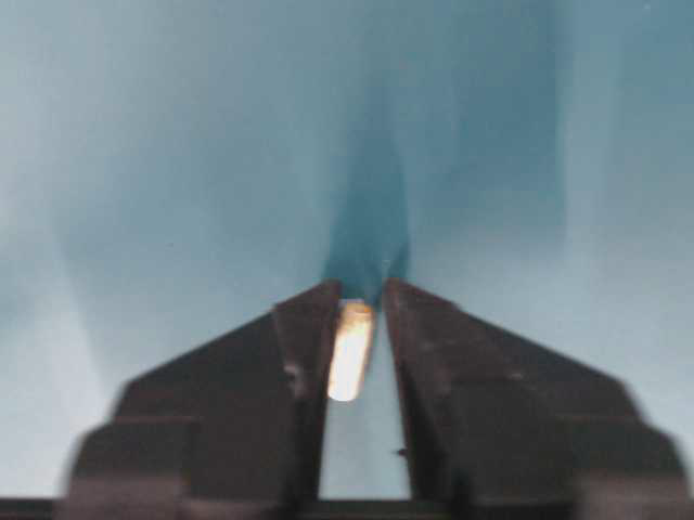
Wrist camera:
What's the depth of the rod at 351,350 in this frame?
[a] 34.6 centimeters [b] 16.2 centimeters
[b]
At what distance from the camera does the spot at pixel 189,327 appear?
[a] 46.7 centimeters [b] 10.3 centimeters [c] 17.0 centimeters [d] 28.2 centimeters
[c]
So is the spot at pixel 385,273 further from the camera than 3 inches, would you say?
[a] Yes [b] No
[a]
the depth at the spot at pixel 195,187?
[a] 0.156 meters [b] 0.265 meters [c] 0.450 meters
[a]
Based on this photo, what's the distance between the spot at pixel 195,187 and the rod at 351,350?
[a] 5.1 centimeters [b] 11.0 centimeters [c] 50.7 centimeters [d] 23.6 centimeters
[a]
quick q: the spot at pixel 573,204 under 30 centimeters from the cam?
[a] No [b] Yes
[b]
